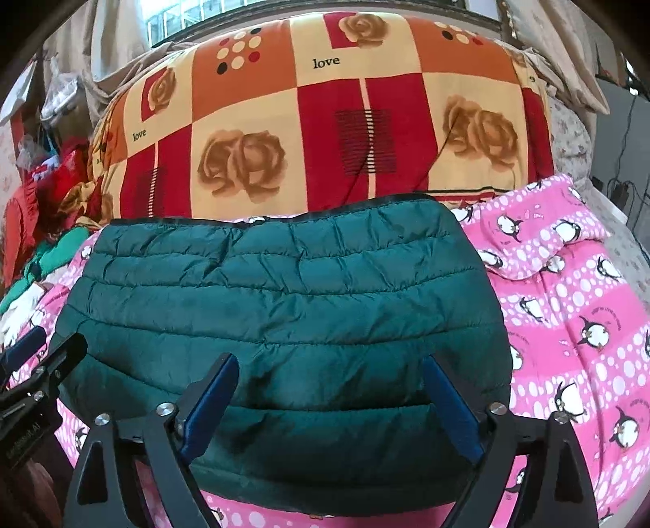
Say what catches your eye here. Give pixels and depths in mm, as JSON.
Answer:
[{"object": "green quilted jacket", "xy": [284, 307], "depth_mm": 168}]

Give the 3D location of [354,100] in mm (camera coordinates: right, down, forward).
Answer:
(53, -369, 388)

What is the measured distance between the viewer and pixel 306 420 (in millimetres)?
121

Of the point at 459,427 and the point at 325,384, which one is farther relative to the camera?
the point at 325,384

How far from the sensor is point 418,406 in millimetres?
121

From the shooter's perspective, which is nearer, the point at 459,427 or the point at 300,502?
the point at 459,427

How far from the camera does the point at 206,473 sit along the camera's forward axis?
0.341ft

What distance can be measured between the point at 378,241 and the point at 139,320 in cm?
21.4

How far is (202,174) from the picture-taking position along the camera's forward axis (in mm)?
458

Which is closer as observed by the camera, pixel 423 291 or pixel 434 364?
pixel 434 364

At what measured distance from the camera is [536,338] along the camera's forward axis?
22.3 cm

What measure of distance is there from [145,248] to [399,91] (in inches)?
20.18

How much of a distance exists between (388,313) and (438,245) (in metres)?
0.08

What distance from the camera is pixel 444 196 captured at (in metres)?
0.42

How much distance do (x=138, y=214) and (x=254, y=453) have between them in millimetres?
659

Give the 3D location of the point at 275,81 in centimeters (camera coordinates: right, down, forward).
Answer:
(-10.9, -43.2, 38.2)

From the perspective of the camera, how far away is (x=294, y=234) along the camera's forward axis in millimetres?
226

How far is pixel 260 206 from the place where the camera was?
1.518ft
